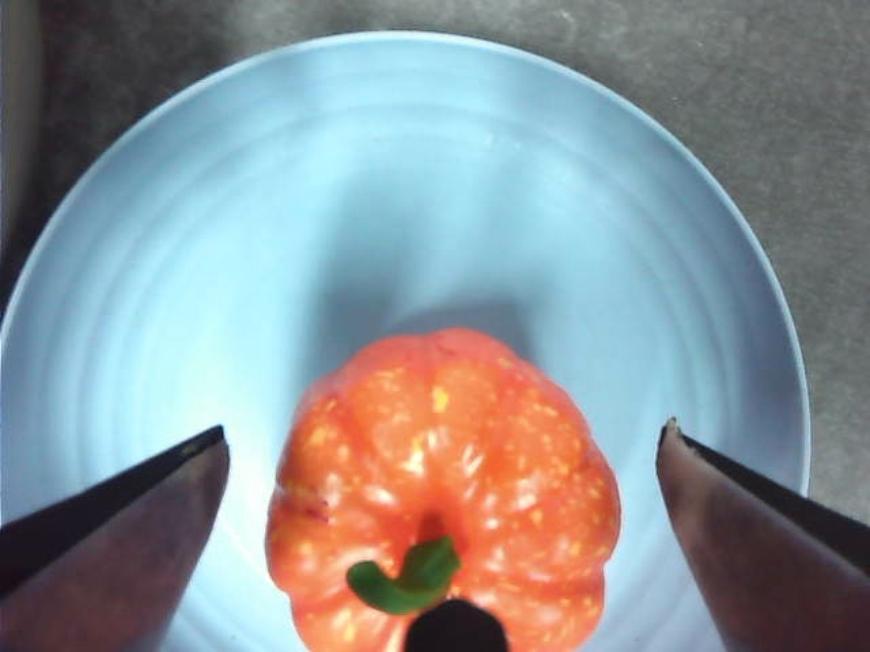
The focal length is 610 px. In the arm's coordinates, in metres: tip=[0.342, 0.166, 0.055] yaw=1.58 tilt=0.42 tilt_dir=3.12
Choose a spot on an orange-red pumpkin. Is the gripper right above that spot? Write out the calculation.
Orange-red pumpkin: pixel (443, 489)
Where the gripper would land: (445, 442)
Offset right in the image ≈ 0.000 m
Offset up in the image ≈ -0.007 m
Image right, in the arm's axes = (cos(yaw), sin(yaw)) = (cos(1.58), sin(1.58)) = (-0.009, 1.000)
Image up, in the arm's axes = (-sin(yaw), cos(yaw)) = (-1.000, -0.009)
Move = offset right × image right + offset up × image up = 0.000 × (-0.009, 1.000) + (-0.007) × (-1.000, -0.009) = (0.007, 0.000) m
Goal = tip + move = (0.342, 0.166) + (0.007, 0.000) = (0.349, 0.166) m
Length of the move = √(0.007² + 0.000²) = 0.007 m
Lined up (within 0.02 m)? 0.007 < 0.02, so yes
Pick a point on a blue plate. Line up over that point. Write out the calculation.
Blue plate: pixel (408, 177)
Where the gripper would land: (445, 442)
Offset right in the image ≈ -0.010 m
Offset up in the image ≈ 0.069 m
Image right, in the arm's axes = (cos(yaw), sin(yaw)) = (cos(1.58), sin(1.58)) = (-0.009, 1.000)
Image up, in the arm's axes = (-sin(yaw), cos(yaw)) = (-1.000, -0.009)
Move = offset right × image right + offset up × image up = -0.010 × (-0.009, 1.000) + 0.069 × (-1.000, -0.009) = (-0.069, -0.011) m
Goal = tip + move = (0.342, 0.166) + (-0.069, -0.011) = (0.273, 0.155) m
Length of the move = √((-0.069)² + (-0.011)²) = 0.070 m
Lined up before the move (within 0.02 m)? 0.070 ≥ 0.02, so no
